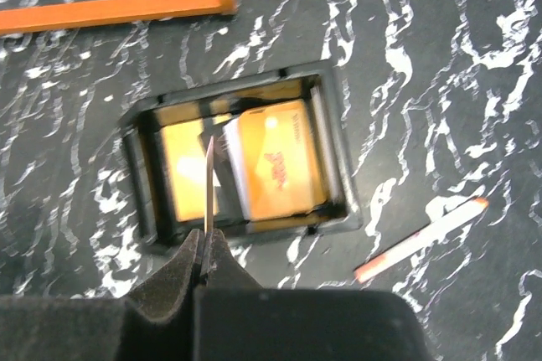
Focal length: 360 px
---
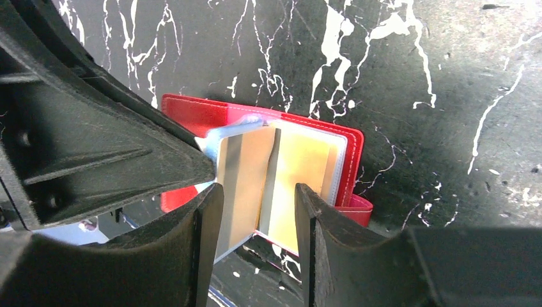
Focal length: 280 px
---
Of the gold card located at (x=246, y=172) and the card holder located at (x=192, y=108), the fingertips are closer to the gold card.
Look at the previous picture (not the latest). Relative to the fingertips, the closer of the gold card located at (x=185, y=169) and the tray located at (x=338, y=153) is the tray.
